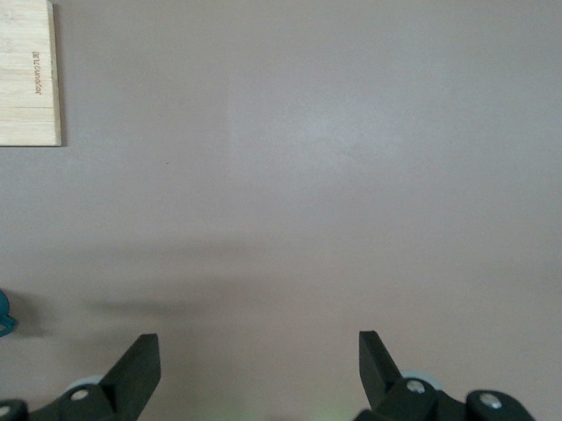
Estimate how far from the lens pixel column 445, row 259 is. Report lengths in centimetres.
Around 63.2 cm.
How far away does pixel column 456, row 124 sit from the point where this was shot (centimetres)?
Around 60.8 cm.
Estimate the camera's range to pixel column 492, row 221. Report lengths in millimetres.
Around 627 mm.
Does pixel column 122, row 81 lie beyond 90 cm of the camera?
No.
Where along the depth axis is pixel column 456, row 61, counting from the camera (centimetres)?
Around 59.6 cm.
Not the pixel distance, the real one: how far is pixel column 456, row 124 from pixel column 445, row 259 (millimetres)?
Around 248 mm.
